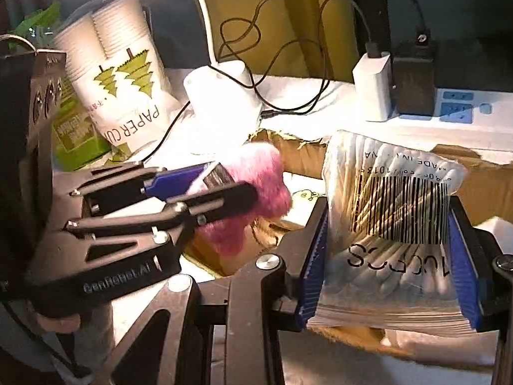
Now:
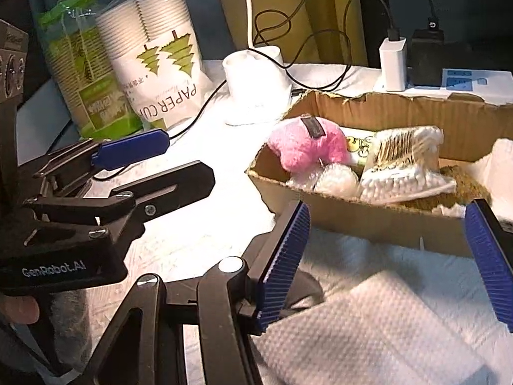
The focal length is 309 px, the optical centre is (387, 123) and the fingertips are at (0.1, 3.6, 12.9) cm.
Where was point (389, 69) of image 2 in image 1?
[366, 95]
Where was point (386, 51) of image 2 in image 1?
[361, 73]
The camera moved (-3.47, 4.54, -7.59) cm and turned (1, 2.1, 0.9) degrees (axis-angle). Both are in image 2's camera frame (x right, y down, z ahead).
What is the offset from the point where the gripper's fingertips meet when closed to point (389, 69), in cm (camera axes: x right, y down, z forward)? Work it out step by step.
Same point in image 1: (366, 95)
Lens distortion: small
Corrected for the turn = (366, 95) rotated by (-1, -2.1, -0.9) degrees = (354, 101)
Shift in x = 354 − 389 = -35 px
Pixels from centre = 354 − 387 = -33 px
Depth = (focal length × move right − pixels from centre × move ahead) ÷ shift = (309 × (-3.47) − (-33) × (-7.59)) ÷ (-35) = (-1072.23 − 250.47) ÷ (-35) = -1322.7 ÷ (-35) = 37.8 cm
Right of the camera = (x − centre x) × depth ÷ focal length = (389 − 387) × 37.8 ÷ 309 = 0.2 cm
Down from the camera = (y − centre y) × depth ÷ focal length = (69 − 123) × 37.8 ÷ 309 = -6.6 cm
Offset = (right, down, depth) − fingertips = (0.2, -6.6, 37.8) − (0.1, 3.6, 12.9) = (0.1, -10.2, 24.9) cm
Is that point where the fingertips would close? no
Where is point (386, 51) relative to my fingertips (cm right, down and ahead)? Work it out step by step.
Same point in image 1: (361, 73)
Lens distortion: small
Corrected for the turn = (361, 73) rotated by (-1, -2.1, -0.9) degrees = (349, 79)
Shift in x = 349 − 386 = -37 px
Pixels from centre = 349 − 387 = -38 px
Depth = (focal length × move right − pixels from centre × move ahead) ÷ shift = (309 × (-3.47) − (-38) × (-7.59)) ÷ (-37) = (-1072.23 − 288.42) ÷ (-37) = -1360.65 ÷ (-37) = 36.8 cm
Right of the camera = (x − centre x) × depth ÷ focal length = (386 − 387) × 36.8 ÷ 309 = -0.1 cm
Down from the camera = (y − centre y) × depth ÷ focal length = (51 − 123) × 36.8 ÷ 309 = -8.6 cm
Offset = (right, down, depth) − fingertips = (-0.1, -8.6, 36.8) − (0.1, 3.6, 12.9) = (-0.2, -12.2, 23.9) cm
Is that point where the fingertips would close? no
